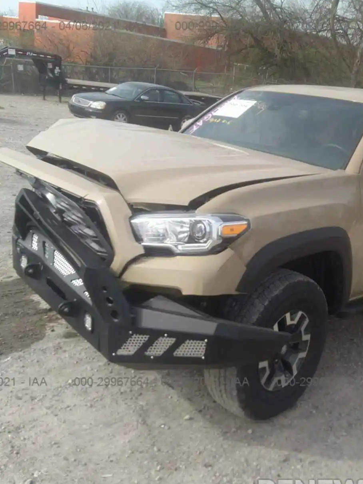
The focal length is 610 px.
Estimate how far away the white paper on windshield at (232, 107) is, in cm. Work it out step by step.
Edges: (213, 114), (256, 102)
Actual span ≈ 36.8 cm
Span in pixels = √((256 - 213)² + (114 - 102)²) = 45 px
Distance = focal length · actual span / span in pixels = 610 · 36.8 / 45 = 498.8 cm
